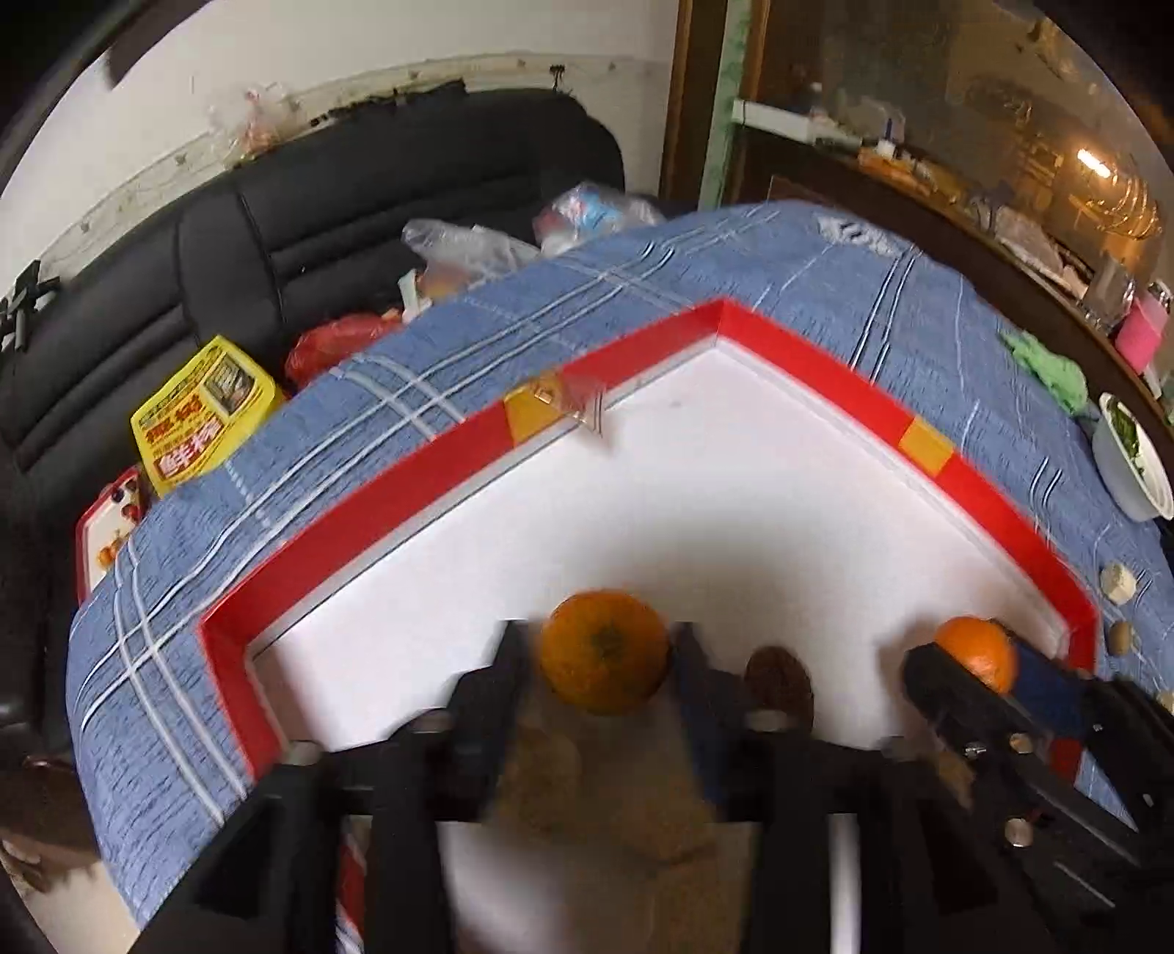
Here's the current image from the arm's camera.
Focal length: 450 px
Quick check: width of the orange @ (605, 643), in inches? About 1.2 in
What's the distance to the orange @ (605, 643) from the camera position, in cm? About 9.8 cm
